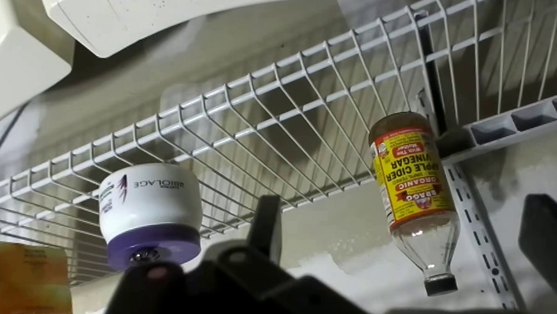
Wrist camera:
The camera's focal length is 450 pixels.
[request] Is the bottle at (414, 179) more distant from the camera than 110 centimeters? Write 1 for yes and 0 for no.
[reply] 0
[request] Which one is deeper in the image, the point at (40, 223) or the shelf at (276, 80)?
[reply] the point at (40, 223)
[request] How much distance separates the camera from the point at (527, 310)?
[reply] ~52.4 centimeters
[request] What's the z-distance of the point at (173, 163) from the camera?
[reply] ~49.7 centimeters
[request] How far away from the viewer does the point at (204, 101) sit?
[reply] ~42.1 centimeters
[request] From the bottle at (414, 179), how far is the shelf at (276, 80)?
[reply] ~16.8 centimeters
[request] How far is the point at (379, 0) beyond the point at (135, 305) as seen from the camera?
[reply] ~67.9 centimeters
